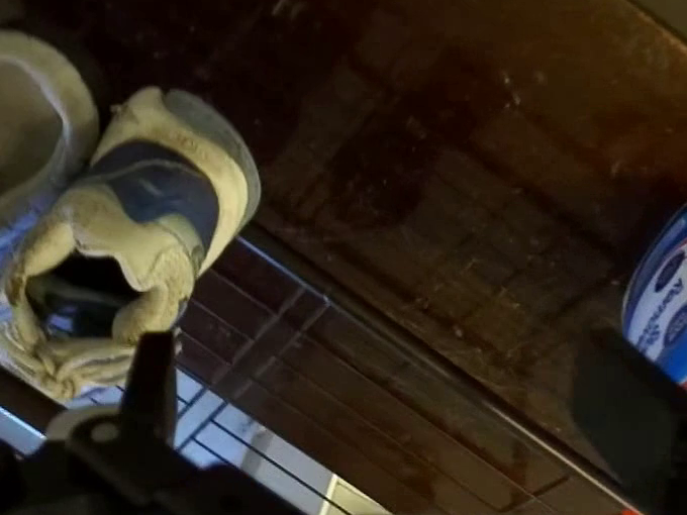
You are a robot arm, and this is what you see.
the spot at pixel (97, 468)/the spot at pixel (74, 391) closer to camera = The spot at pixel (97, 468)
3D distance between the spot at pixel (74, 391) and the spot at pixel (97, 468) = 290 millimetres
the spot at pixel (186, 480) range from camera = 93 millimetres
